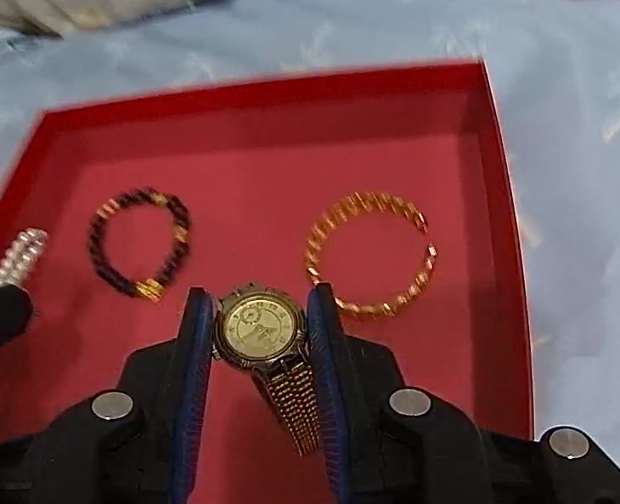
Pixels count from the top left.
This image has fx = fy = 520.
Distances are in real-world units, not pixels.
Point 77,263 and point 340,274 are 5.5 inches apart.
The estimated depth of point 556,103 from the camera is 9.3 inches.
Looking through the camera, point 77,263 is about 10.4 inches away.
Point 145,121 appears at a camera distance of 10.5 inches.
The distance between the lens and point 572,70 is 9.5 inches.
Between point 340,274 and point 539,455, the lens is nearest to point 539,455.
